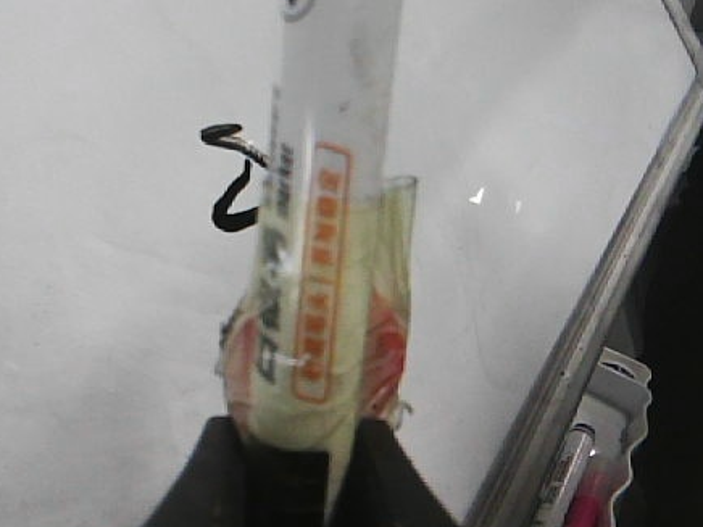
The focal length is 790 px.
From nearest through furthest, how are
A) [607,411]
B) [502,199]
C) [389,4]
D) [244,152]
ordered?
[389,4] < [244,152] < [502,199] < [607,411]

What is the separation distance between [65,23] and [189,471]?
13.2 cm

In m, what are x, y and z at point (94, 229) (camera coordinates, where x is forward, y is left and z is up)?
(0.179, 0.059, 0.008)

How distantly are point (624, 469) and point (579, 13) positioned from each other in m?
0.269

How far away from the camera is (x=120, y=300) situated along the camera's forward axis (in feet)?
0.590

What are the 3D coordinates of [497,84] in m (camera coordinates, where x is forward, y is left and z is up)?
(0.347, -0.063, 0.077)

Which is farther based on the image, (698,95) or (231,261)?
(698,95)

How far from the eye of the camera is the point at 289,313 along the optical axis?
0.338ft

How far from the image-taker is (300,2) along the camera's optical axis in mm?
95

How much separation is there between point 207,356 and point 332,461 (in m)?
0.092

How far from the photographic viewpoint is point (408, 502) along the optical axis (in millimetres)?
89

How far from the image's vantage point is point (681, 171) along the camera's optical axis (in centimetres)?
47.0

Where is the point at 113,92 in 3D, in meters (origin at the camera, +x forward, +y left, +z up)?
(0.192, 0.058, 0.042)

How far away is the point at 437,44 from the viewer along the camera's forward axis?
1.038ft

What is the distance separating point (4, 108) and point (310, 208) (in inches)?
4.04

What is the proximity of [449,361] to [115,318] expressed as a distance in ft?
0.420

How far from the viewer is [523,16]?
0.382 metres

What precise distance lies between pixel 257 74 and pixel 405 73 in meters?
0.080

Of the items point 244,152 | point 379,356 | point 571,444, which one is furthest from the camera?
point 571,444

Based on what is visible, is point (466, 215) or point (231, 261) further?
point (466, 215)

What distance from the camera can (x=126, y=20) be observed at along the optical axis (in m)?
0.199

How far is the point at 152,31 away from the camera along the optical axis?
0.205m

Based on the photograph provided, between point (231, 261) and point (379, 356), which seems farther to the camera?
point (231, 261)
